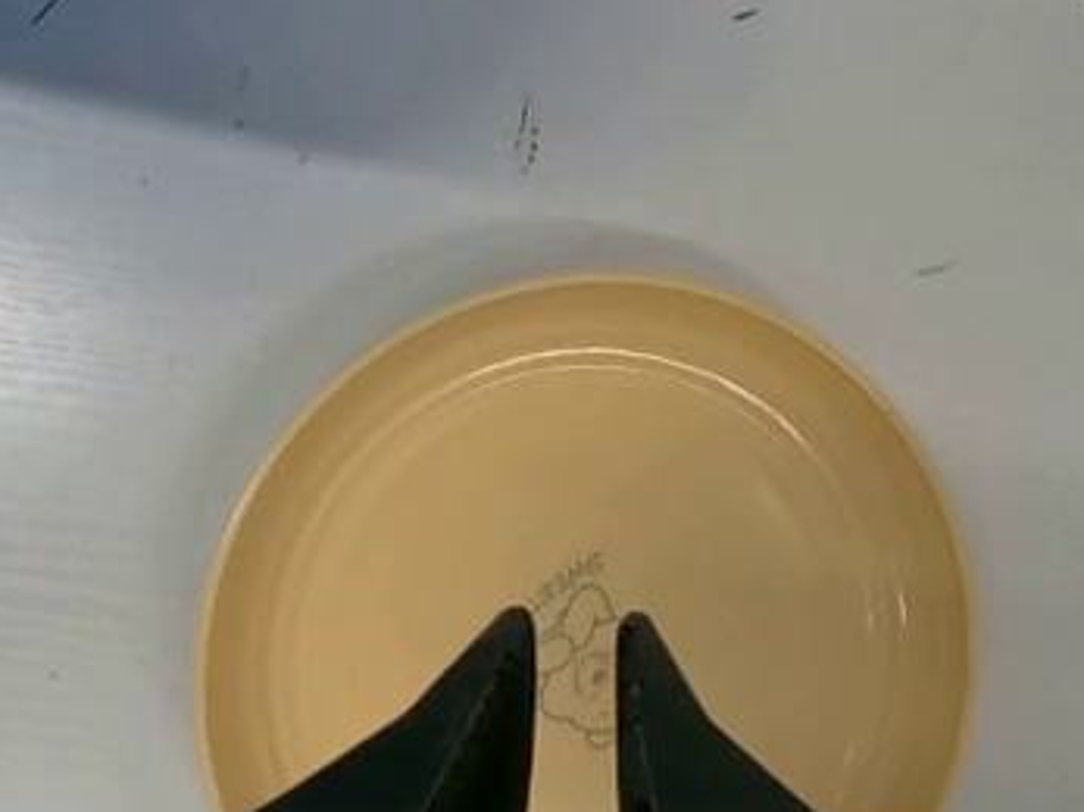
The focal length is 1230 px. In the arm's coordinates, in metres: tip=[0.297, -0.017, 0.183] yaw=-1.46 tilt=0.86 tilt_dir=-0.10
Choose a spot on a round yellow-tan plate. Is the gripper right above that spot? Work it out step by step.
Round yellow-tan plate: pixel (588, 451)
Going straight down, the gripper lands at: (448, 532)
Offset right in the picture ≈ 0.036 m
Offset up in the picture ≈ 0.020 m
Picture right, in the arm's axes = (cos(yaw), sin(yaw)) = (cos(-1.46), sin(-1.46)) = (0.111, -0.994)
Picture up, in the arm's axes = (-sin(yaw), cos(yaw)) = (0.994, 0.111)
Move = offset right * picture right + offset up * picture up = 0.036 * (0.111, -0.994) + 0.020 * (0.994, 0.111) = (0.024, -0.034) m
Target = tip + move = (0.297, -0.017) + (0.024, -0.034) = (0.321, -0.051) m
Length of the move = sqrt(0.024^2 + (-0.034)^2) = 0.042 m
Lined up (within 0.02 m)? 0.042 >= 0.02, so no
